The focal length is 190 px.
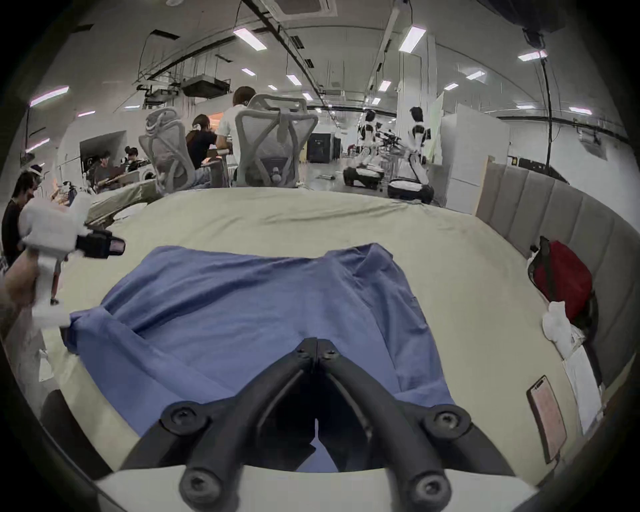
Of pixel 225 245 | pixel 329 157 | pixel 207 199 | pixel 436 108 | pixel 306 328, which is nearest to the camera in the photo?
pixel 306 328

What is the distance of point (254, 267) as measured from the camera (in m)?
0.353

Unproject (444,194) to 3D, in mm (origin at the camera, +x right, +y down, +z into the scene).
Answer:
(1976, -985, 2490)

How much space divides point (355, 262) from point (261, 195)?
67.8cm

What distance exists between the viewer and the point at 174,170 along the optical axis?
1089 mm

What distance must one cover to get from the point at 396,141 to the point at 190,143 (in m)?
2.479

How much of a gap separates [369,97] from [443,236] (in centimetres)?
771.6

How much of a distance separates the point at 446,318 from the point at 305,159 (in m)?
7.219

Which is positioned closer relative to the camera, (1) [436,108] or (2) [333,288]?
(2) [333,288]

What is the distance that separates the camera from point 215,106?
4.734 m

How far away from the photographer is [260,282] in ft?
1.050

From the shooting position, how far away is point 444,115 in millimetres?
2256

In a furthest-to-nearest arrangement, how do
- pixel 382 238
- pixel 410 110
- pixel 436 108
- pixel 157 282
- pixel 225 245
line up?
pixel 436 108 > pixel 410 110 > pixel 382 238 > pixel 225 245 > pixel 157 282

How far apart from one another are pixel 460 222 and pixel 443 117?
10.520 feet

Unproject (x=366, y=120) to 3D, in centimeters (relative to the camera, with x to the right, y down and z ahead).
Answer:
(86.1, -252.0, 287.6)

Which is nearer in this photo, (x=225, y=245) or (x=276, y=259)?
(x=276, y=259)

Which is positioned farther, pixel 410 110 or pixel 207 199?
pixel 410 110

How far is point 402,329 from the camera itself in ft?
0.785

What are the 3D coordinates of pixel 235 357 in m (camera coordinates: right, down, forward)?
(-0.105, 0.125, 0.198)

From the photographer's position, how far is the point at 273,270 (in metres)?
0.350

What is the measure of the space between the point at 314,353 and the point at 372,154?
12.563 ft

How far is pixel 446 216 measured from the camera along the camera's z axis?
755 millimetres

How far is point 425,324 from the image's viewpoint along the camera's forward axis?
0.251m
